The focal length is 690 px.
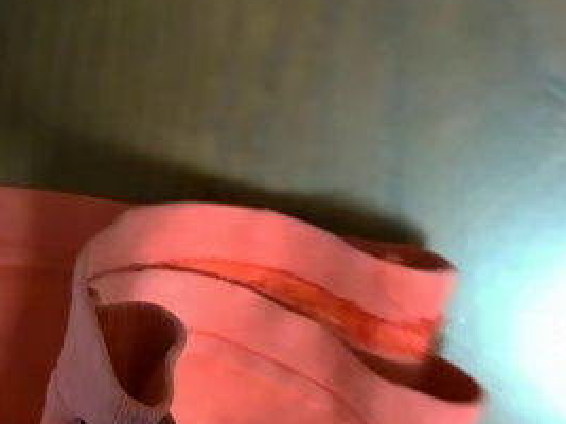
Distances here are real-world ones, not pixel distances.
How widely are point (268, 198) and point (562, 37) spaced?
61 millimetres

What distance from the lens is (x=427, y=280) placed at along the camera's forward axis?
0.139m

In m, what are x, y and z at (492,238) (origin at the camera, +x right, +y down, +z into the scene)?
(0.041, 0.005, 0.150)

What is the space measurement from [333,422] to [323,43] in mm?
78

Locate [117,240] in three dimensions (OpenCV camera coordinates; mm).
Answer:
(-34, 6, 139)

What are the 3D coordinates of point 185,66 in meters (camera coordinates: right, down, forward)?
(-0.020, -0.030, 0.139)

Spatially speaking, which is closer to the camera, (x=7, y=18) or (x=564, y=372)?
(x=7, y=18)

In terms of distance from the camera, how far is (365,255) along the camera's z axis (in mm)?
140

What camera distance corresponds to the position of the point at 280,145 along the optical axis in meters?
0.144

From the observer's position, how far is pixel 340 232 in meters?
0.149

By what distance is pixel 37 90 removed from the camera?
0.458 ft

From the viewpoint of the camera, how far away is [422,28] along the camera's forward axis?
0.456 ft

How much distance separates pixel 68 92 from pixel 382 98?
6.4 centimetres

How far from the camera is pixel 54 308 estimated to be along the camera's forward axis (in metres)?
0.147

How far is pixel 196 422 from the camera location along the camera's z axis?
15.4 cm

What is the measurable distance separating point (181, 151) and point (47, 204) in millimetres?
32

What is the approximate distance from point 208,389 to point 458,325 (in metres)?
0.054

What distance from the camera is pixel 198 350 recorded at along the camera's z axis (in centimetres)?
14.9
